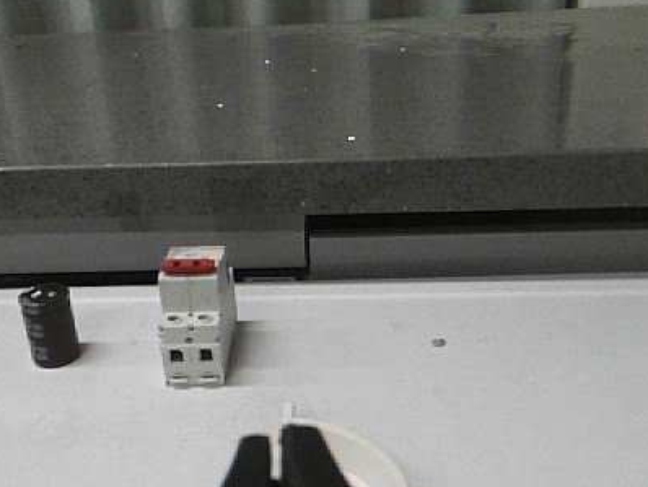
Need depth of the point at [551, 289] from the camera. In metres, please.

0.569

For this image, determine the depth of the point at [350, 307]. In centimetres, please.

55.2

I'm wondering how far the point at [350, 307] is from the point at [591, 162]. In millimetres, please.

181

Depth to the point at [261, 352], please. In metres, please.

0.500

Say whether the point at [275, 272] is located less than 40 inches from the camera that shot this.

Yes

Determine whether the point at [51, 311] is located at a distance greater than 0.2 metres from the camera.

Yes

